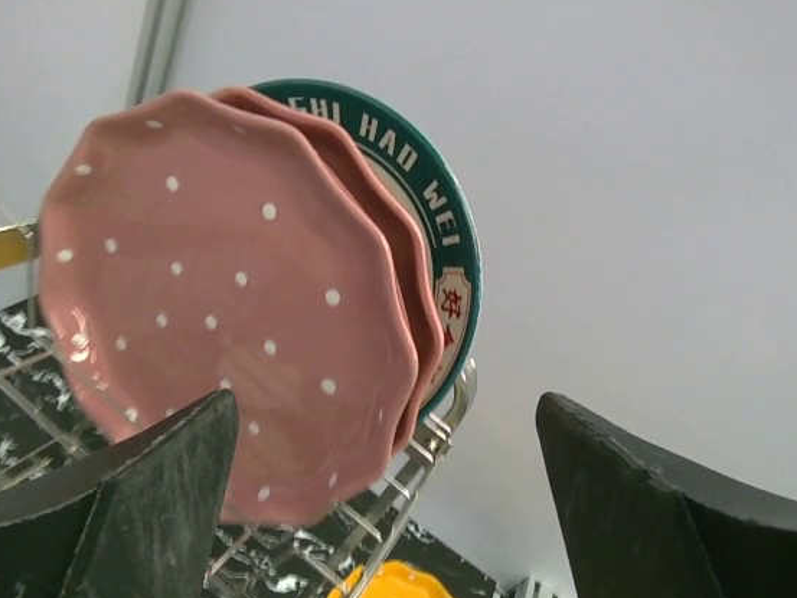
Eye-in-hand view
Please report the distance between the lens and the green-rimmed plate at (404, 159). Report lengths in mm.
About 271 millimeters
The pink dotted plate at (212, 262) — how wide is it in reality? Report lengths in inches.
About 7.6 inches
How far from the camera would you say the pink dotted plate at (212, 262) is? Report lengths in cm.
About 25.0 centimeters
